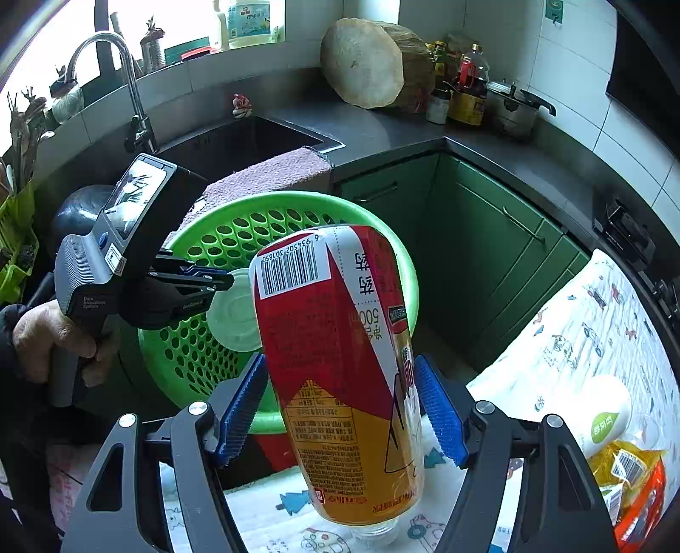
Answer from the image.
For this image, is the camera closer to pixel 556,372 or not, when compared with the lid near 233,314? Yes or no? yes
For this image, is the camera closer to pixel 536,370 or not, when compared with the basket near 238,229? Yes or no? yes
For this image, is the camera closer to pixel 148,323 or not, when compared with pixel 179,108? Yes or no? yes
For this image, is the camera closer to pixel 271,195 or not, when compared with pixel 364,396? Yes or no? no
The basket near 238,229 and pixel 271,195: distance? Answer in a sentence. Pixel 271,195 lies at a distance from the basket near 238,229 of about 61mm.
Say how far the lid near 233,314 is from pixel 556,372. Answer in a sentence. In the real scene, the lid near 233,314 and pixel 556,372 are separated by 353mm, point to point.
What's the range from the camera to pixel 407,262? Answer in a sentence. The z-distance from the camera to pixel 407,262 is 241mm.
How far would I have to move to get from pixel 407,262 to pixel 148,323 in a straight line? Tell me briefly. Straight-line distance, pixel 407,262 to pixel 148,323: 220mm.
